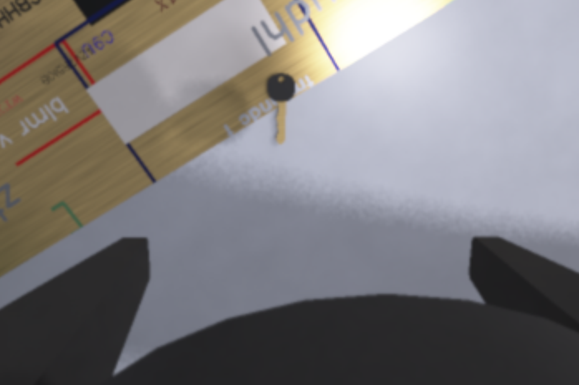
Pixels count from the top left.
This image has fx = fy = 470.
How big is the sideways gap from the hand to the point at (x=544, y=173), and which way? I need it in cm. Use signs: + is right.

+18.6

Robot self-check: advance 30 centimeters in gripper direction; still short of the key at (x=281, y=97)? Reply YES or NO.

NO

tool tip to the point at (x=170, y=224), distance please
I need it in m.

0.230

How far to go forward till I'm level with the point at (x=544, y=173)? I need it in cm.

20.3

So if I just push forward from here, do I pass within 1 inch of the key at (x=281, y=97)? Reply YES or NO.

YES

